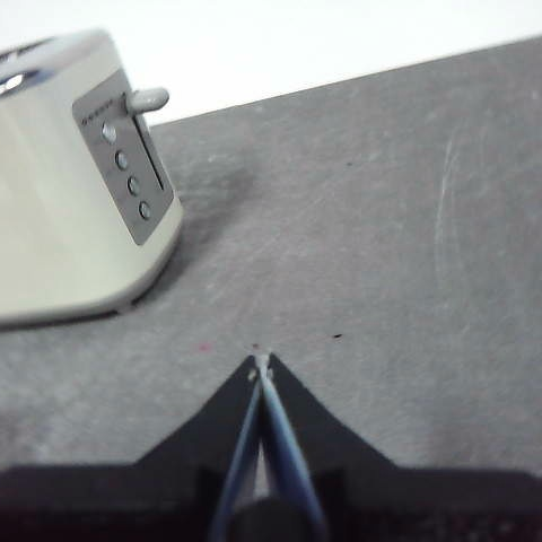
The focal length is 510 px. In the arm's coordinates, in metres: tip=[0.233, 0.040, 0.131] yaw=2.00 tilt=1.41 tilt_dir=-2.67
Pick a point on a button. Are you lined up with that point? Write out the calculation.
Button: at (122, 160)
Spot straight below the gripper: below the picture
Error right in the picture ≈ -0.105 m
Error up in the picture ≈ 0.263 m
Picture right, in the arm's axes = (cos(yaw), sin(yaw)) = (cos(2.00), sin(2.00)) = (-0.416, 0.909)
Picture up, in the arm's axes = (-sin(yaw), cos(yaw)) = (-0.909, -0.416)
Move = error right · picture right + error up · picture up = -0.105 · (-0.416, 0.909) + 0.263 · (-0.909, -0.416) = (-0.195, -0.205) m
Target = tip + move = (0.233, 0.040) + (-0.195, -0.205) = (0.038, -0.165) m
Length of the move = √((-0.195)² + (-0.205)²) = 0.283 m
Lined up (within 0.02 m)? 0.283 ≥ 0.02, so no
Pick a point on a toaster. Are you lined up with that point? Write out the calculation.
Toaster: at (5, 215)
Spot straight below the gripper: below the picture
Error right in the picture ≈ -0.176 m
Error up in the picture ≈ 0.214 m
Picture right, in the arm's axes = (cos(yaw), sin(yaw)) = (cos(2.00), sin(2.00)) = (-0.416, 0.909)
Picture up, in the arm's axes = (-sin(yaw), cos(yaw)) = (-0.909, -0.416)
Move = error right · picture right + error up · picture up = -0.176 · (-0.416, 0.909) + 0.214 · (-0.909, -0.416) = (-0.121, -0.249) m
Target = tip + move = (0.233, 0.040) + (-0.121, -0.249) = (0.112, -0.209) m
Length of the move = √((-0.121)² + (-0.249)²) = 0.277 m
Lined up (within 0.02 m)? 0.277 ≥ 0.02, so no
